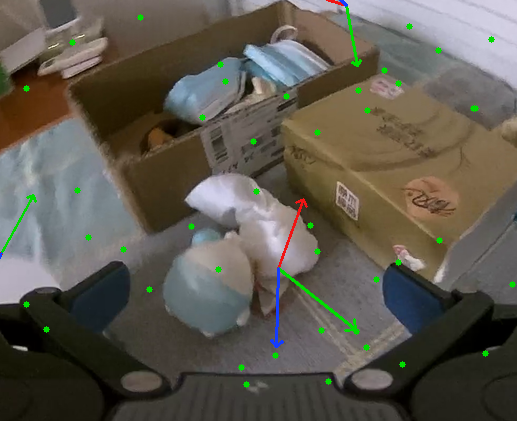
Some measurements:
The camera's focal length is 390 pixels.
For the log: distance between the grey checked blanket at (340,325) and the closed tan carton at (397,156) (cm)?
Approximately 9.7 centimeters.
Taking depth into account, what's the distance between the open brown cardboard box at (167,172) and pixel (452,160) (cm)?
Approximately 16.8 centimeters.
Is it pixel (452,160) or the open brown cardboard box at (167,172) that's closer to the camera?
Pixel (452,160), it seems.
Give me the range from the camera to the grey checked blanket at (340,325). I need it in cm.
I'd estimate 20.8 centimeters.
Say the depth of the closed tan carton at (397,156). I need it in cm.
The closed tan carton at (397,156) sits about 20.2 centimeters away.
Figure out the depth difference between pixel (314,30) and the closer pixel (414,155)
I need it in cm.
Pixel (314,30) sits 13.7 centimeters further back.
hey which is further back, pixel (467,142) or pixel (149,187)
Pixel (149,187) is further.
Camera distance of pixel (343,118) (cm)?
It's roughly 22.9 centimeters from the lens.
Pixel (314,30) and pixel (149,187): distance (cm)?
My estimate is 21.8 centimeters.
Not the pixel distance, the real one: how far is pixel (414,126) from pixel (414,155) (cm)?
roughly 2.7 centimeters
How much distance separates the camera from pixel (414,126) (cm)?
21.6 centimeters from the camera.
